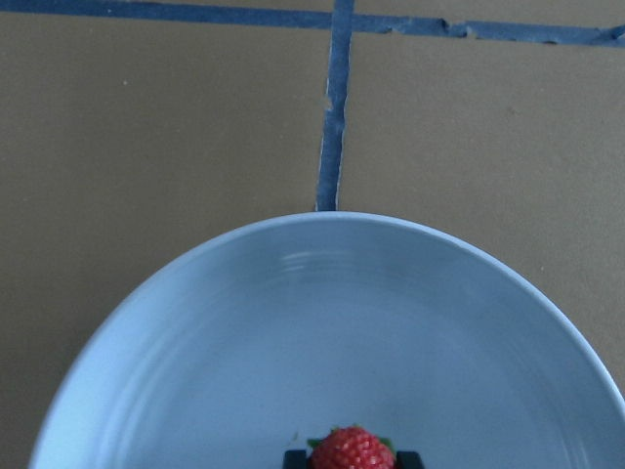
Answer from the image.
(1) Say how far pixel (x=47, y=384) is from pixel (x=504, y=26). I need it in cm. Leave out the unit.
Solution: 25.3
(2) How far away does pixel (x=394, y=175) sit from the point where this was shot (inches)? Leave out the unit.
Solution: 7.7
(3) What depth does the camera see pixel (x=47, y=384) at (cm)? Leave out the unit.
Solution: 17.8
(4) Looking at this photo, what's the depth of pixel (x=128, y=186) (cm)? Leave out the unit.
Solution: 19.8
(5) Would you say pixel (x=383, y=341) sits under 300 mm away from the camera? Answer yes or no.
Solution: yes
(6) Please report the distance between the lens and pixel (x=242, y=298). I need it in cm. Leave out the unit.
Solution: 17.4
